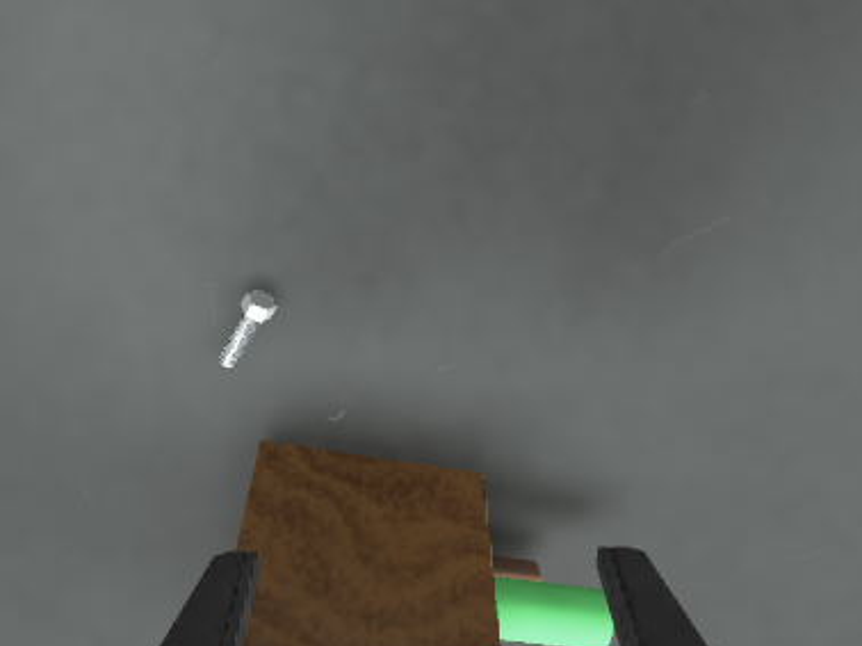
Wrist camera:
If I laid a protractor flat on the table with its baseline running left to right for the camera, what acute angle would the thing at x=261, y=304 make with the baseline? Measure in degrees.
around 58°
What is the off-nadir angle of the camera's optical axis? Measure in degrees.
around 39°
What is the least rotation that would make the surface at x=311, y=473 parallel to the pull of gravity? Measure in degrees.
around 0°
